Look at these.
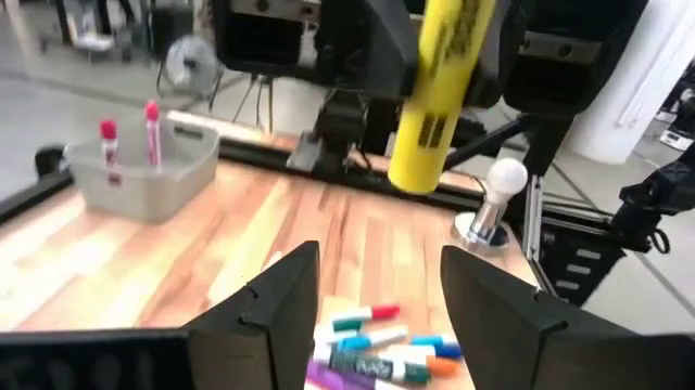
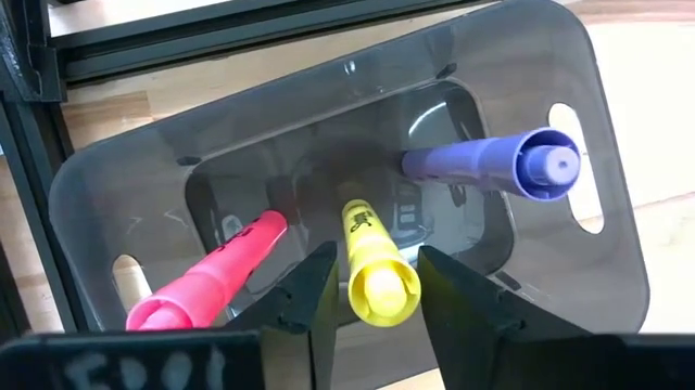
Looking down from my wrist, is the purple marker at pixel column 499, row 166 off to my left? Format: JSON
{"answer": false}

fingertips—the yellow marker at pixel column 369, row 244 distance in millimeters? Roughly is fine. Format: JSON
{"answer_mm": 10}

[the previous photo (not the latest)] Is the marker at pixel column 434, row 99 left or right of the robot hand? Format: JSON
{"answer": "right"}

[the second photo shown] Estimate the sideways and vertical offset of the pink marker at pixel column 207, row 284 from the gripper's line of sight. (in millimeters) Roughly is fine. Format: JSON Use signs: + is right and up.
{"right_mm": -51, "up_mm": -2}

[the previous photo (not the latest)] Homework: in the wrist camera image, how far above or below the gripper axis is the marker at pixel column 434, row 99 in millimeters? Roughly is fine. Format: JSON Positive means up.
{"up_mm": 48}

